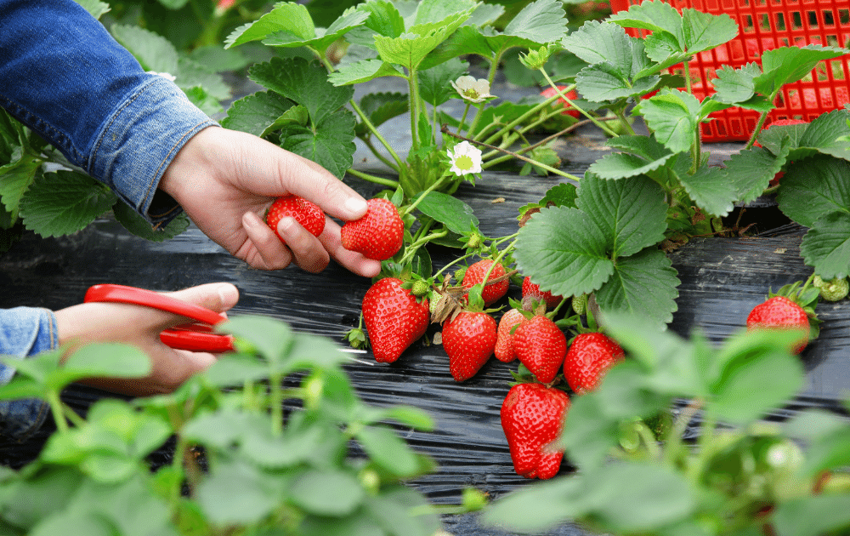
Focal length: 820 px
For the ripe red strawberry located at (534, 428), the width is 1.2 inches.
The length of the ripe red strawberry located at (534, 428) is about 2.0 inches.
Comparing the ripe red strawberry located at (534, 428) and the green leaf located at (302, 85), the more distant object is the green leaf.
The red pruning scissors is at a depth of 16.9 inches.
